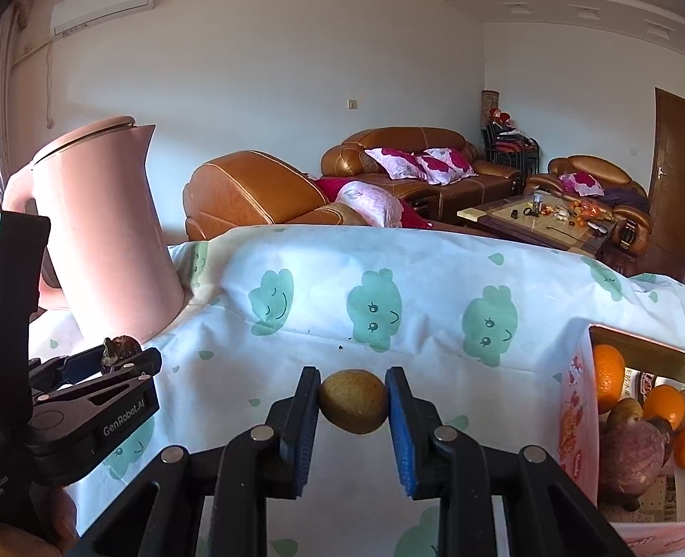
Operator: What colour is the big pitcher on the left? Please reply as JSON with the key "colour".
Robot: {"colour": "pink"}
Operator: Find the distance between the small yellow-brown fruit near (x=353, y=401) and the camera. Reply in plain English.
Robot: 9.9 cm or so.
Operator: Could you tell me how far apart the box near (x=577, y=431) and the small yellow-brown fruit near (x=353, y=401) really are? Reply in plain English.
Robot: Best guess: 13.1 cm.
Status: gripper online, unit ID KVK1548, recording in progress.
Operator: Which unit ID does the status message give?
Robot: KVK1548
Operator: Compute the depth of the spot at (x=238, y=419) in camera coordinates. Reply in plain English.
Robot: 17.2 cm from the camera.
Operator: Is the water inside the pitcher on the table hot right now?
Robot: I can't tell from the photo whether there is any water in it or how hot it is.
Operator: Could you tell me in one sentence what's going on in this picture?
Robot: A gripper holds a small round brownish fruit above a table with a patterned cloth, with a pitcher and a box of fruit nearby and a living room with leather sofas behind.
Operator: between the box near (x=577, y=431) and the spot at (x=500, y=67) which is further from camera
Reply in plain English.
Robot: That would be the spot at (x=500, y=67).
